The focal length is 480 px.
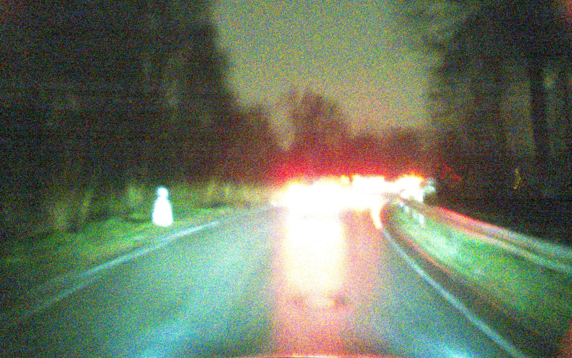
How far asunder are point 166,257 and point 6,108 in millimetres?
9780

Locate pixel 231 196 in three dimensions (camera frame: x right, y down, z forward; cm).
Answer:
(-418, 135, 3411)

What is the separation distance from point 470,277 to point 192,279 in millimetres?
4133

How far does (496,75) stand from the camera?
79.8 ft

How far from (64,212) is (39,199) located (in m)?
0.77

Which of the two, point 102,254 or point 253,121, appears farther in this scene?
point 253,121

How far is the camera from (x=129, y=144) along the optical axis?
22995 mm

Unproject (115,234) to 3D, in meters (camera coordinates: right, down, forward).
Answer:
(-4.29, 1.36, 11.76)

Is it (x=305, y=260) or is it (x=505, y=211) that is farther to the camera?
(x=505, y=211)

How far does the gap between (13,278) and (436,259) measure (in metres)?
7.07

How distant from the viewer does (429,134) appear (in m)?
37.9

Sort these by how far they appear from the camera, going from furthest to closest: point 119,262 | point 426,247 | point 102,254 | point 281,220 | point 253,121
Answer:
1. point 253,121
2. point 281,220
3. point 426,247
4. point 102,254
5. point 119,262

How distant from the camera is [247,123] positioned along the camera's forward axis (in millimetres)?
34793

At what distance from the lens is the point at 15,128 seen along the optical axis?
1755 cm

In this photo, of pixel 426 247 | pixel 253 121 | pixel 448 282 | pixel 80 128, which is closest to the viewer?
pixel 448 282

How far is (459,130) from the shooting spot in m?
27.9

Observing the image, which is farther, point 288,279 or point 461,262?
point 461,262

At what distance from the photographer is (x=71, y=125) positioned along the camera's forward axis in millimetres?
15077

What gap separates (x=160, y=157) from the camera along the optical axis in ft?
89.4

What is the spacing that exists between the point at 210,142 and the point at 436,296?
78.9ft

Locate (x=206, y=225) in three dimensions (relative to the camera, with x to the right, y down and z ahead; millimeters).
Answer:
(-2468, 1393, 14084)

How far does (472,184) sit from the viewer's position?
2289cm

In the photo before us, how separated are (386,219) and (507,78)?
12826 mm
